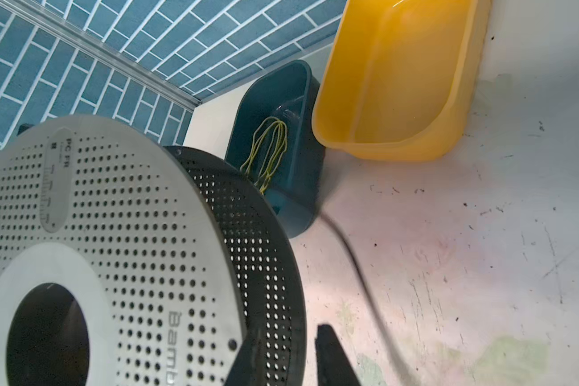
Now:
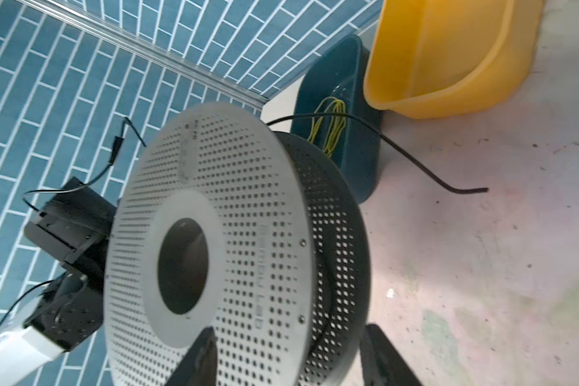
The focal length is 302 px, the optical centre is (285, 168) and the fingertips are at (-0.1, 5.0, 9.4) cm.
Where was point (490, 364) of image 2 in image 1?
out of view
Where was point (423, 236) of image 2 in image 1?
[360, 278]
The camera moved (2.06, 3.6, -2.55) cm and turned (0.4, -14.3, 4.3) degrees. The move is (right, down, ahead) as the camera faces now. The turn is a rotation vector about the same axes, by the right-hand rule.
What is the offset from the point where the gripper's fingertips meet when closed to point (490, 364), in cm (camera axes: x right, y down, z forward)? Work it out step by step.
In image 1: out of view, so can't triangulate
Estimated depth ≈ 23.4 cm
Right of the camera ≈ 16.0 cm
Down from the camera ≈ 14.2 cm
From the fingertips = (right, down, depth) - fingertips = (16.0, 14.2, 23.4) - (-0.1, 5.0, 9.4) = (16.1, 9.2, 14.0) cm
Between the fingers? no
